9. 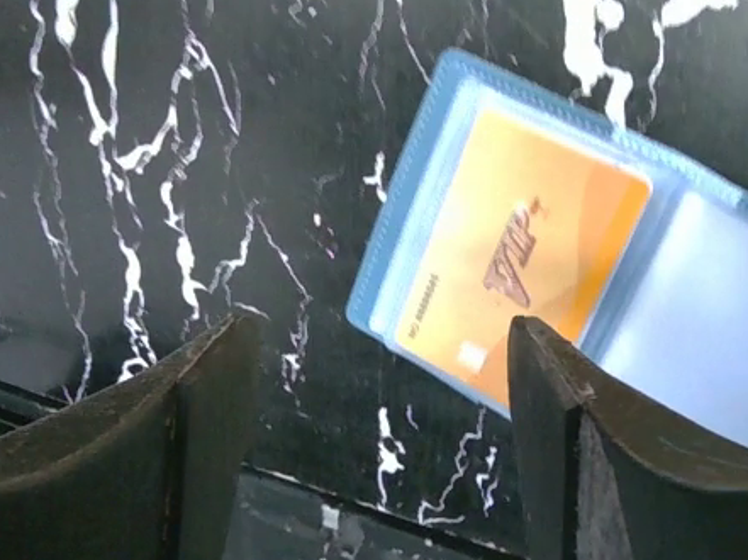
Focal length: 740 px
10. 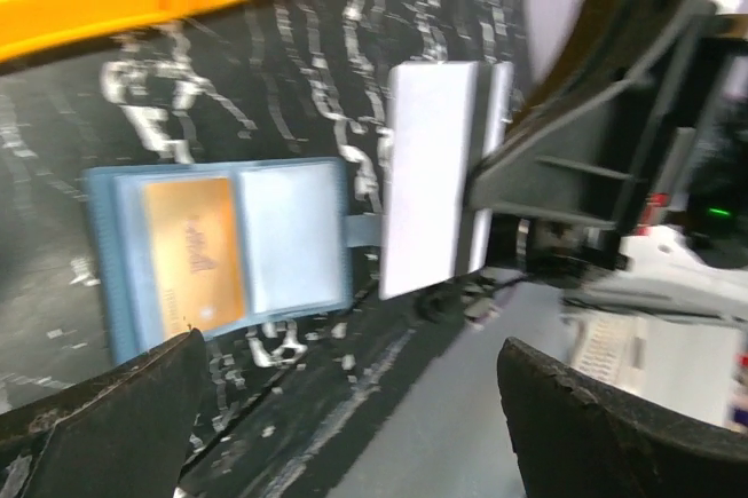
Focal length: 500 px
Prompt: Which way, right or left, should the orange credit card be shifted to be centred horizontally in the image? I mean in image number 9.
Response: left

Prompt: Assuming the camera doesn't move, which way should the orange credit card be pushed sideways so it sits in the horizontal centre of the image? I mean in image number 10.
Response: right

